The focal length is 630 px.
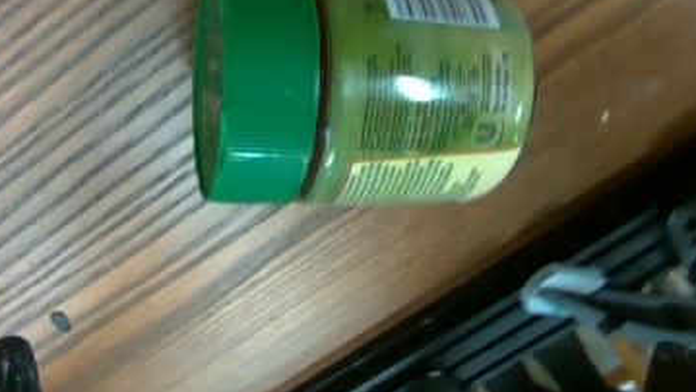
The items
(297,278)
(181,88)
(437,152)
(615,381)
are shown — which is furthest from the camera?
(615,381)

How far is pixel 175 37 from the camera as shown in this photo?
0.190m

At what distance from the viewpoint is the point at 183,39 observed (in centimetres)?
19.1

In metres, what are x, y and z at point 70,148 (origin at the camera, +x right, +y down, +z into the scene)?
(-0.092, -0.016, 0.206)

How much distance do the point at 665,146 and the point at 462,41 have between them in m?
0.172

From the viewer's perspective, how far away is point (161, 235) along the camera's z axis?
243 millimetres

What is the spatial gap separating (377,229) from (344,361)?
9.0 centimetres

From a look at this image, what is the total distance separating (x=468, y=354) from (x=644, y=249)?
0.324 feet

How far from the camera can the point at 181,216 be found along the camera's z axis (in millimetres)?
239

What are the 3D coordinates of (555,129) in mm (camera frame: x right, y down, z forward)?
(86, -28, 259)

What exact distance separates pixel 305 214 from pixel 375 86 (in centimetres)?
11.0

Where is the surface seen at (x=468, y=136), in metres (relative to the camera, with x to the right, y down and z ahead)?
(0.032, -0.016, 0.170)

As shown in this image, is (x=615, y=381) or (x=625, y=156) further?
(x=615, y=381)

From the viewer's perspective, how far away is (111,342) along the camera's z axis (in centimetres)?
27.6

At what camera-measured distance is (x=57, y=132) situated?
0.201 m

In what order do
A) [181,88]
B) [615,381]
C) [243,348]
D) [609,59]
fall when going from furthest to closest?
[615,381]
[243,348]
[609,59]
[181,88]

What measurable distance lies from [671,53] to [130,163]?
0.698 ft

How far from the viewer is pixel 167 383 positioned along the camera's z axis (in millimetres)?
306

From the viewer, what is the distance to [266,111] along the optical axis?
14.6cm

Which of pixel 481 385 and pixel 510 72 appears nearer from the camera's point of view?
pixel 510 72

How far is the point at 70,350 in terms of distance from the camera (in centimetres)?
27.2

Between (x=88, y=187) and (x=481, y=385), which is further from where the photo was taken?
(x=481, y=385)

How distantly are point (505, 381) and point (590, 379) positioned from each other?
0.043m
